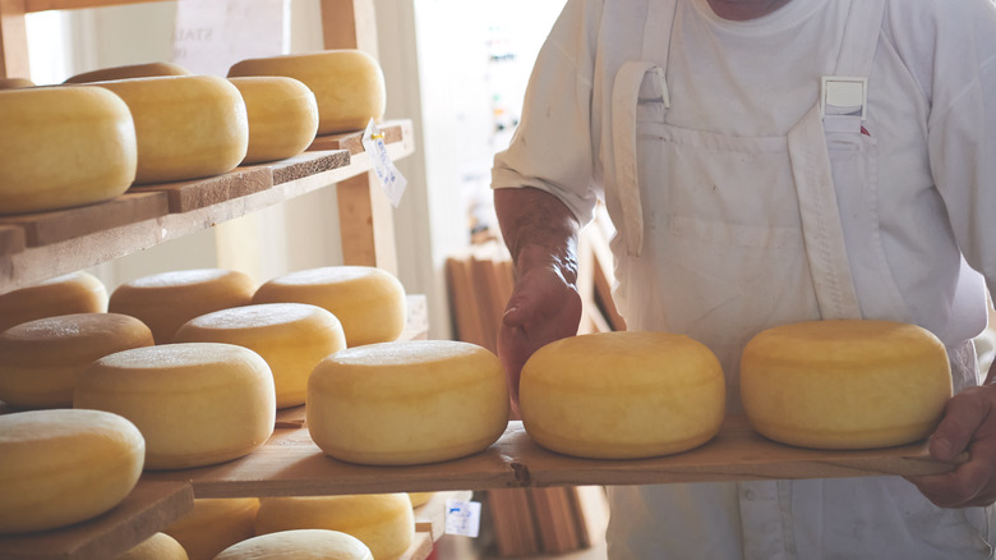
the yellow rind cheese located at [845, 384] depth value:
1.70 m.
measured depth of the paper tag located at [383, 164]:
2.20 m.
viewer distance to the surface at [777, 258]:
1.97 m.
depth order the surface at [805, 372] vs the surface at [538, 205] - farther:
The surface at [538, 205].
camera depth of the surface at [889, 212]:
1.93 m.
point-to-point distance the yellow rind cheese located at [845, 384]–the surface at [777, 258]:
0.31 m.
